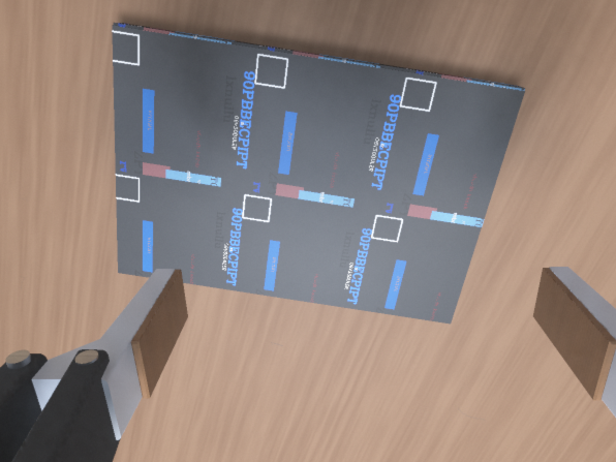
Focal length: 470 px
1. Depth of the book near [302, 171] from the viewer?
21.2 cm
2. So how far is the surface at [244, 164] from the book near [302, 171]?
2.6 cm
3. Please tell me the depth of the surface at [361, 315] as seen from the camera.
25.3 cm
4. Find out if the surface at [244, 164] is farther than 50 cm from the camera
No
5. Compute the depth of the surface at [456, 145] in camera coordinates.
20.4 cm
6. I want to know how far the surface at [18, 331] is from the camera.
27.0 cm
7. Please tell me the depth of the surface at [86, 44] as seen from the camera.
20.5 cm
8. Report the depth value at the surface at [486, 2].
18.9 cm
